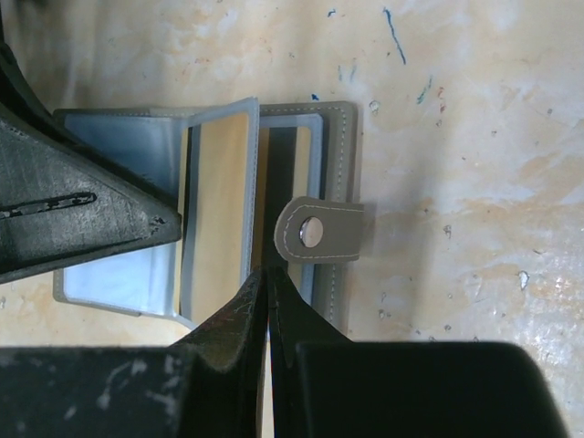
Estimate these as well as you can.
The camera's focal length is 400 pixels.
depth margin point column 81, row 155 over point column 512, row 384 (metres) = 0.12
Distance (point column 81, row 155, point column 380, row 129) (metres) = 0.12
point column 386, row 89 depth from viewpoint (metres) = 0.16
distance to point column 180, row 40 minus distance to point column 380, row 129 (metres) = 0.03
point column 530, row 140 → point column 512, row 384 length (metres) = 0.13
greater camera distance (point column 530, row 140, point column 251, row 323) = point column 530, row 140
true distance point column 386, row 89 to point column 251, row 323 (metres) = 0.11
